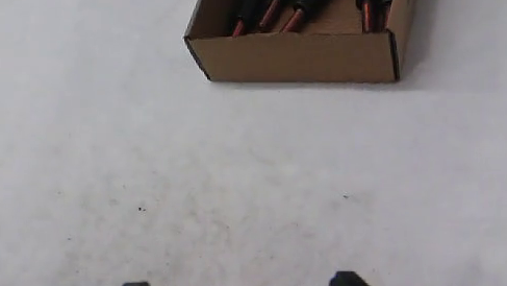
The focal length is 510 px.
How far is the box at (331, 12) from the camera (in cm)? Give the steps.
Actual size: about 15.8 cm
Edge pixels: (194, 12), (412, 12)
Size in the image = 412 - 194 = 218 px
Depth = focal length * actual size / size in the image = 510 * 15.8 / 218 = 37.0 cm
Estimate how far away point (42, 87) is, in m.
0.477
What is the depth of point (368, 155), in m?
0.329
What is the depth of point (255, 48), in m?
0.357
